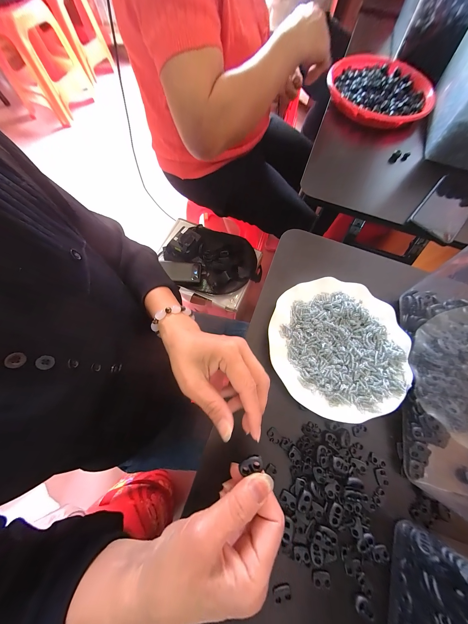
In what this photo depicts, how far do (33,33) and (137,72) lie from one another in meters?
2.16

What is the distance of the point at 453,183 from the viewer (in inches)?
17.56

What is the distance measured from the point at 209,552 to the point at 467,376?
0.33 meters

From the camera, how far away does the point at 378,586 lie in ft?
0.69

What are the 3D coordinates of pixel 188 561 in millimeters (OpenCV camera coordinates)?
(-31, 168, 137)

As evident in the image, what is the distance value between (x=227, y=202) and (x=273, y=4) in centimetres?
117.9

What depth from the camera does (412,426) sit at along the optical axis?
0.24 m

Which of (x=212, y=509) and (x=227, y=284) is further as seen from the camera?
(x=227, y=284)

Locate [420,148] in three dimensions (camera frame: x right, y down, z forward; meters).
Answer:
(0.411, -0.360, 0.449)

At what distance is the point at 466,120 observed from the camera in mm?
357

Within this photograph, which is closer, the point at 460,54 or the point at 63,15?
the point at 460,54

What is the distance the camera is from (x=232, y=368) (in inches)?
7.40

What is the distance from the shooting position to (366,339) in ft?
0.89

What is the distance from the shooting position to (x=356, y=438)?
256mm

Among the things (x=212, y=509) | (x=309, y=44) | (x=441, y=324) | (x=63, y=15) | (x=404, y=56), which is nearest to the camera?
(x=212, y=509)

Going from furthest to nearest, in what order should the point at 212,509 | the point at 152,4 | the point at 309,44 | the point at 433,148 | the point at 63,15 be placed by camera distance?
the point at 63,15 → the point at 433,148 → the point at 309,44 → the point at 152,4 → the point at 212,509

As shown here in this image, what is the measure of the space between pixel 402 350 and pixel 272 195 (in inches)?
22.49

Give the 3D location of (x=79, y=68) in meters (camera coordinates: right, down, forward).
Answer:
(-1.171, -1.846, 1.544)

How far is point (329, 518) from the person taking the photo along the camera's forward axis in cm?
21.8

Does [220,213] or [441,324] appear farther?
[220,213]

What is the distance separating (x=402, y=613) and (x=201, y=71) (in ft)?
2.37

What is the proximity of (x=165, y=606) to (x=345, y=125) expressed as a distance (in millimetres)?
784

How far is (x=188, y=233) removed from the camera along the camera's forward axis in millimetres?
648
